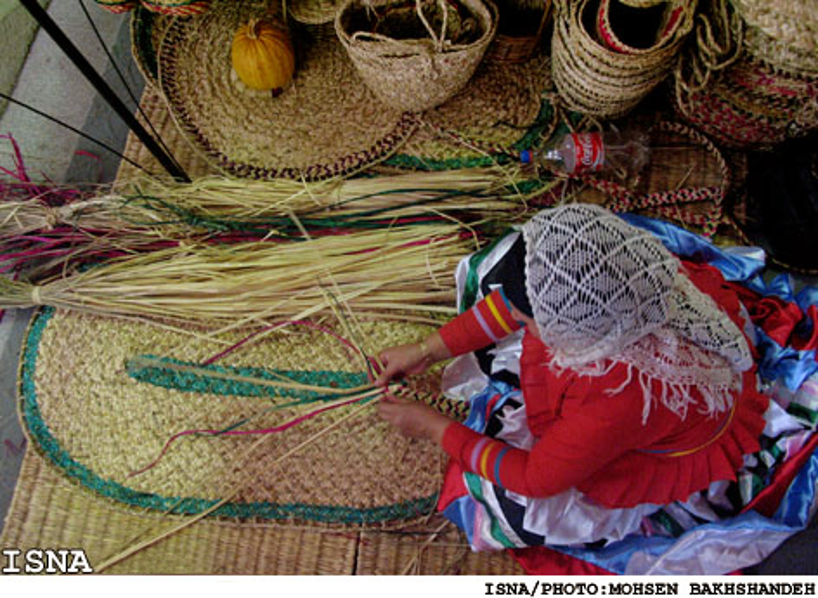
(1) Quick question, how long is the plastic bottle at pixel [593, 153]?
Solution: 0.3 m
(2) Let me know the depth of the woven straw mat at pixel [222, 403].
Solution: 1.5 m
(3) Does the plastic bottle at pixel [593, 153] measure wider than 0.04 m across? Write 1 for yes and 0 for no.
Solution: 1
